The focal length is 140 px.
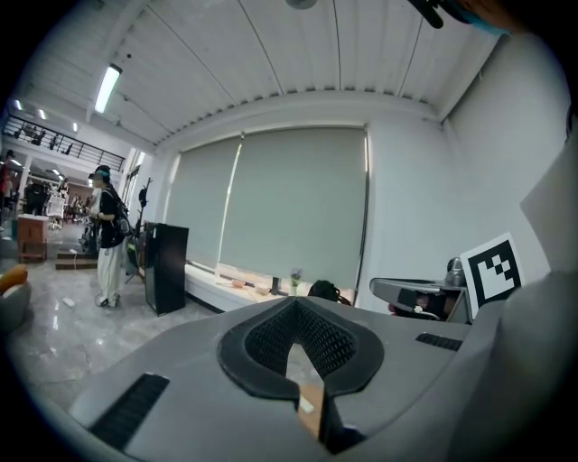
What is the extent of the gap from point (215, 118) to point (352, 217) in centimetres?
244.8

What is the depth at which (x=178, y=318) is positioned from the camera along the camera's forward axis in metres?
1.103

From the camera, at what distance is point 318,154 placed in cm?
145.4

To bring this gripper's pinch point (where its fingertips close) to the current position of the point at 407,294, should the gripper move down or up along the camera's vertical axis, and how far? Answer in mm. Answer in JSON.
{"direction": "down", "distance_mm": 22}

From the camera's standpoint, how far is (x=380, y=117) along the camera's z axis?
112.8cm

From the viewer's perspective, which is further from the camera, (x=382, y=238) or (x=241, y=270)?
(x=241, y=270)

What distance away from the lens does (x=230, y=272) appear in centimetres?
175.9

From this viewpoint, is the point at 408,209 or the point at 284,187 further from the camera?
the point at 284,187

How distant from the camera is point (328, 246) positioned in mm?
1367

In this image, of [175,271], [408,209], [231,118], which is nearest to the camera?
[408,209]

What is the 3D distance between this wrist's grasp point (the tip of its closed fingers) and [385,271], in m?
1.265

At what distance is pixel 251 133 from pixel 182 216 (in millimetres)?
1754

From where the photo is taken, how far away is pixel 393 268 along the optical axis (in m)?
1.026

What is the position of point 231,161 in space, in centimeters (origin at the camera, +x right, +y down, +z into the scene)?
(-89.7, -100.9, 176.6)

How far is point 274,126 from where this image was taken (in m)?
1.576

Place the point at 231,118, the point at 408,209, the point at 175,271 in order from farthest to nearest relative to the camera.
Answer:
the point at 231,118, the point at 175,271, the point at 408,209

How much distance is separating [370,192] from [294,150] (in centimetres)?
101.0

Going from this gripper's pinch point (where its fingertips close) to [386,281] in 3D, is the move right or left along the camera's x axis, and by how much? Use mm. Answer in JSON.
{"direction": "right", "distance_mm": 118}

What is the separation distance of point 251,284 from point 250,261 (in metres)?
0.336

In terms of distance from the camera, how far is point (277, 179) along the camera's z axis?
5.094 ft

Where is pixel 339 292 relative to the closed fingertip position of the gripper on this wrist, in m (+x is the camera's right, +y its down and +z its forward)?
(0.412, 0.523, 1.044)

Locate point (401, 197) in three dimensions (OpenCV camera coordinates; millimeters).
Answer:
(1004, -308, 1058)

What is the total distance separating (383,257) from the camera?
106.1cm

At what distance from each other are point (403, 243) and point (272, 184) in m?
1.499

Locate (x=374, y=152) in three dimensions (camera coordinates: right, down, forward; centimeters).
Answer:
(81.6, -79.0, 114.8)

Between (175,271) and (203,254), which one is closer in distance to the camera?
(175,271)

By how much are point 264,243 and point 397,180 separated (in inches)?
60.51
